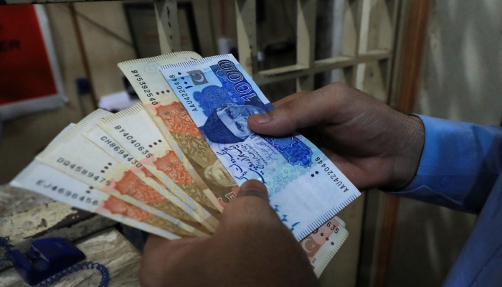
What is the real-world size of the 1000 rupee note @ <254, 152> at its longest in centimeters?
=> It's about 16.5 cm long.
The 1000 rupee note @ <254, 152> width in centimeters?
=> 5.9 cm or so.
Which is nearer in depth, the 1000 rupee note @ <254, 152> or the shirt cuff @ <444, 165>?
=> The 1000 rupee note is the nearer one.
